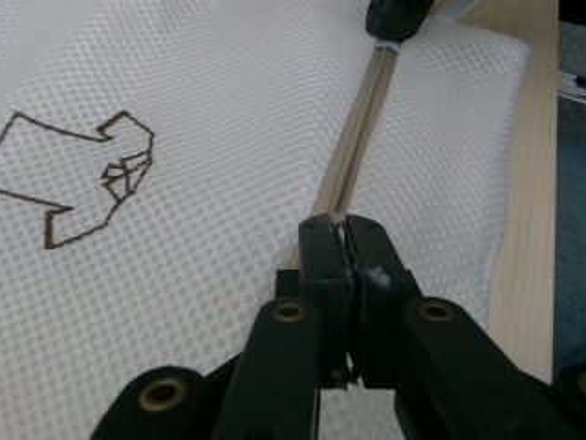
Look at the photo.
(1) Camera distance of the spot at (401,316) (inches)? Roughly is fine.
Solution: roughly 3 in
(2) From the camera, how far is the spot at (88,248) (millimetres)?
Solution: roughly 151 mm
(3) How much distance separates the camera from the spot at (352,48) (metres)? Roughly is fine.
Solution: roughly 0.20 m
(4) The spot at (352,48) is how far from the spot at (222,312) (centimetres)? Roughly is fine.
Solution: roughly 15 cm
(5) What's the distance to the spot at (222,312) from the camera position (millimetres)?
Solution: roughly 137 mm
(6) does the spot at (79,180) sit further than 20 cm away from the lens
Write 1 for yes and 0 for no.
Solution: 0
